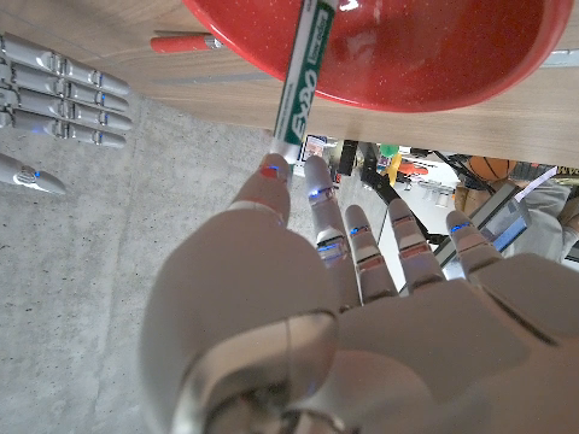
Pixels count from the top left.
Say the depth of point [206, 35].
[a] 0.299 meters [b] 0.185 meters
a
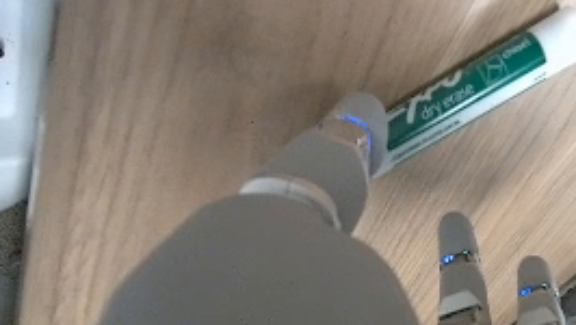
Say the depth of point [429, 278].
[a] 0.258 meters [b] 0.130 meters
a
